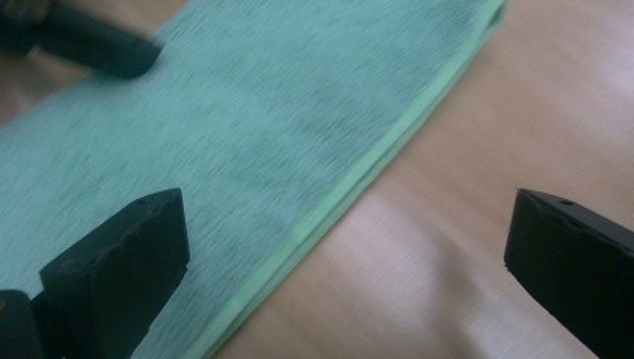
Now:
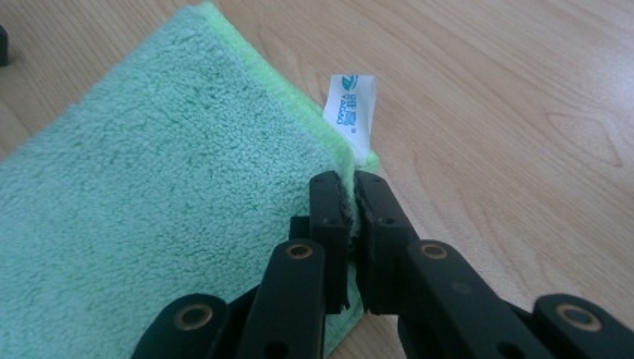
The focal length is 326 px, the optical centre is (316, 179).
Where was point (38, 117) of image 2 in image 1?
out of view
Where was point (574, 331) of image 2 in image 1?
on the gripper
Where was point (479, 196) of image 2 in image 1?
[540, 16]
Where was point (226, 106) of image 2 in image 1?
out of view
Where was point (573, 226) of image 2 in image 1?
[612, 28]
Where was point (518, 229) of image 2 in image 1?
[572, 32]
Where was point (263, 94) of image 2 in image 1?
out of view
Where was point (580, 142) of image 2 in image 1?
out of view
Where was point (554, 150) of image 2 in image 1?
out of view
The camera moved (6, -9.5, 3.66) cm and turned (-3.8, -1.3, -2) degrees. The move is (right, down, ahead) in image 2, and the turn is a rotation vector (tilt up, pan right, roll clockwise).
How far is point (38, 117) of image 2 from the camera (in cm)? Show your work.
Same point in image 1: out of view, so can't triangulate
Depth: about 13.7 cm
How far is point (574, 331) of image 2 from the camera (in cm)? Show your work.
Same point in image 1: it moves with the camera, so can't triangulate
Depth: about 5.0 cm
